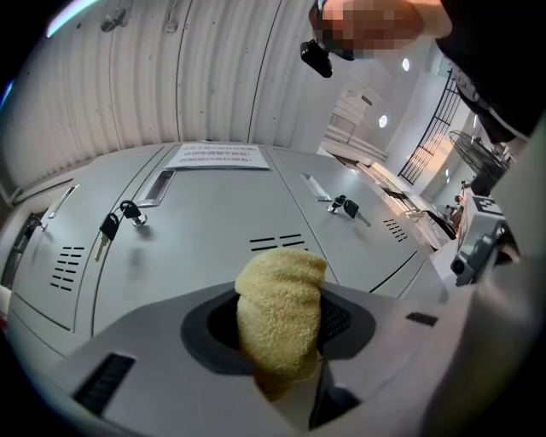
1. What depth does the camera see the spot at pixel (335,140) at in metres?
3.4 m
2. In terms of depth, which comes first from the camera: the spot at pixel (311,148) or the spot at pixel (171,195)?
the spot at pixel (171,195)
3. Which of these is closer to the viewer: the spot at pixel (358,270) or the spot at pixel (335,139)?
the spot at pixel (358,270)
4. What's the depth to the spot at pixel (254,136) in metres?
1.2 m
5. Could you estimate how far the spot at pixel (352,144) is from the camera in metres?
3.5 m
